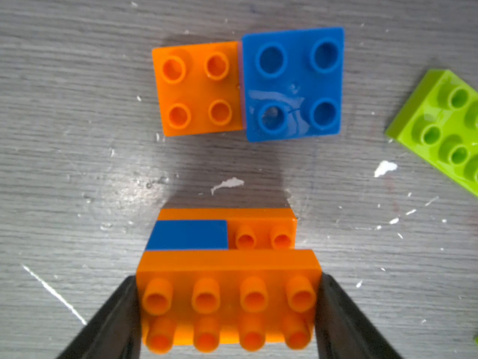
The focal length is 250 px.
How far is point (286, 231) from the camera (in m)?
0.11
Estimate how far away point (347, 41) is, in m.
0.10
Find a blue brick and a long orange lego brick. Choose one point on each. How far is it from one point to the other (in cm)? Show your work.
Blue brick: at (292, 62), depth ~ 7.3 cm
Long orange lego brick: at (229, 295), depth ~ 8.4 cm
Gap across the image ~ 7.1 cm
Depth gap = 8.4 - 7.3 = 1.1 cm
Distance = sqrt(gap across the image**2 + depth gap**2) = sqrt(7.1**2 + 1.1**2) = 7.2 cm
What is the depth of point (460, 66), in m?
0.10
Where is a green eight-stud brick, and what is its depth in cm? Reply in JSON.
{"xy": [449, 125], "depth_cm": 10.2}
